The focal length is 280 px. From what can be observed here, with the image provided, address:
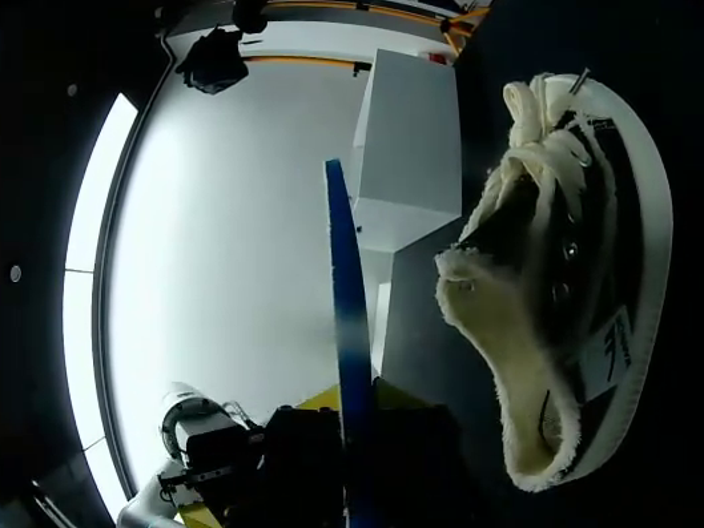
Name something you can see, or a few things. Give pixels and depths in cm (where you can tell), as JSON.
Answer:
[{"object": "white fleece-lined shoe", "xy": [564, 299], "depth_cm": 7.8}, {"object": "insole", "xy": [346, 311]}]

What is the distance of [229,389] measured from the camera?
148.7 centimetres

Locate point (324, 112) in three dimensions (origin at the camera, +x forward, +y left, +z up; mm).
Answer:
(1569, 181, 946)

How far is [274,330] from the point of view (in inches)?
59.84

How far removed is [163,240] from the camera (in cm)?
150.3

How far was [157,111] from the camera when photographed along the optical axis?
155.1 centimetres

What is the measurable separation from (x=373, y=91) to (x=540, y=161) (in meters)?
0.34

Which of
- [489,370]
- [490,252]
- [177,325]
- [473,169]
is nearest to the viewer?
[490,252]

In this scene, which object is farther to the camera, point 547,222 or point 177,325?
point 177,325

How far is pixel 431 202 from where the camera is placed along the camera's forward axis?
0.35 meters

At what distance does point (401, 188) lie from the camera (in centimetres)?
34.5

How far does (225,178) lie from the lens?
60.45 inches

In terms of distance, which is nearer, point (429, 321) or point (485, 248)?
point (485, 248)

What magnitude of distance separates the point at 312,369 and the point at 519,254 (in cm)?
158.8

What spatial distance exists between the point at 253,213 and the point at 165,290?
0.76 metres

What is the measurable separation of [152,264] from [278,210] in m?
0.93

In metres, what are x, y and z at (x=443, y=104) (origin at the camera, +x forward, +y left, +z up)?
(0.367, -0.137, 0.249)

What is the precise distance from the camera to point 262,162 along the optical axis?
1.55 metres
